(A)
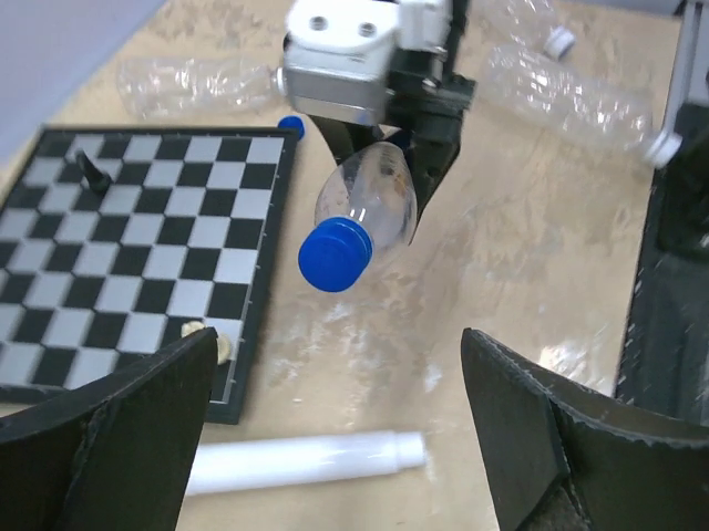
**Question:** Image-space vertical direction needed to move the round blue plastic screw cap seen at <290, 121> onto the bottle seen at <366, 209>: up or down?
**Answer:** down

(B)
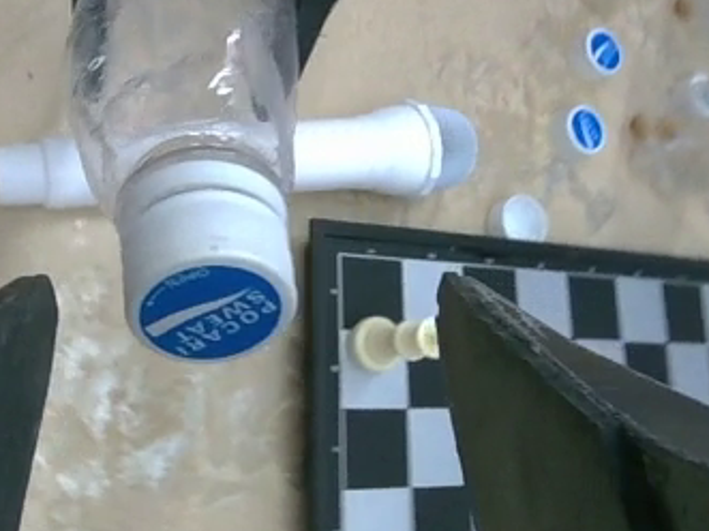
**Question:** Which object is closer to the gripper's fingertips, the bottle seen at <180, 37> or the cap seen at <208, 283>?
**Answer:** the cap

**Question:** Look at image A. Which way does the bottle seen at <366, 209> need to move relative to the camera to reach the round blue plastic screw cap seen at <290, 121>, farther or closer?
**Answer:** farther

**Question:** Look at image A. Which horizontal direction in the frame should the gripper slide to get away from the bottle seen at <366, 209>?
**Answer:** left

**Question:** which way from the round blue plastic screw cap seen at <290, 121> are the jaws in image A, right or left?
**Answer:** right

